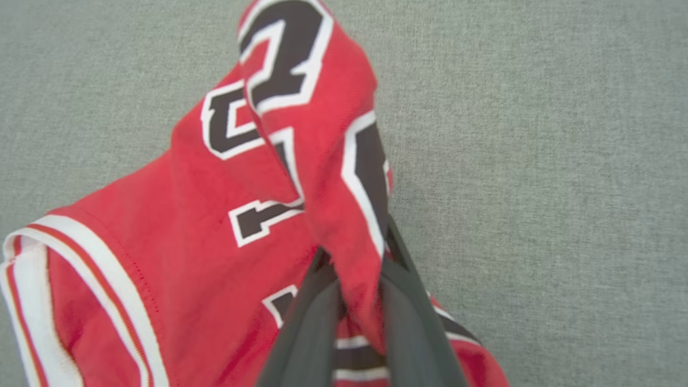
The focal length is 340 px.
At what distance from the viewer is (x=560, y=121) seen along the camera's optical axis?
0.17 meters

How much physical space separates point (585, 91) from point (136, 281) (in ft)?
0.75

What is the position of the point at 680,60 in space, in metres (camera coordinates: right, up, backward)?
(0.177, 0.070, -0.165)

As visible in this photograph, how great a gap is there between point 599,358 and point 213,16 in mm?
281

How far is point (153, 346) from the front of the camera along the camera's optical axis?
134 millimetres

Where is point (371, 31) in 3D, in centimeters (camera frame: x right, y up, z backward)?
(1.6, 9.5, -19.6)

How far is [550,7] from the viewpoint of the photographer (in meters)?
0.18

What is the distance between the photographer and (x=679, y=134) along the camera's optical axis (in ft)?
0.51

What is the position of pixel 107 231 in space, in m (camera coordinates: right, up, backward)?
(-0.102, -0.017, -0.144)

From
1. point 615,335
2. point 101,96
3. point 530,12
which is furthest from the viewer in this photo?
point 101,96

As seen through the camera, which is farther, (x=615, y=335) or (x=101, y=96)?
(x=101, y=96)

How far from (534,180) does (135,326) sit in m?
0.19

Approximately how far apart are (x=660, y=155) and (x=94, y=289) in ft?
0.87

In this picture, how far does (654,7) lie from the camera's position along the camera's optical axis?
0.578 ft

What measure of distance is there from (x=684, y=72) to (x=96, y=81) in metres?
0.34

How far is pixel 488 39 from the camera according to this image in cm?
18.3

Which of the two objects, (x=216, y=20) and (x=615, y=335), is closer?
(x=615, y=335)

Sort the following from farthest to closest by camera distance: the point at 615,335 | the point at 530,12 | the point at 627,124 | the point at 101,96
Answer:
the point at 101,96 > the point at 530,12 > the point at 627,124 > the point at 615,335

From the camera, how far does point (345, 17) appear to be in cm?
20.3

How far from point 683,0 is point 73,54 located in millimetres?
386

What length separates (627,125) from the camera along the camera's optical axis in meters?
0.16

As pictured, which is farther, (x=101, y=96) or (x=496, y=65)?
(x=101, y=96)

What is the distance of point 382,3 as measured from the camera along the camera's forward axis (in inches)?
7.97
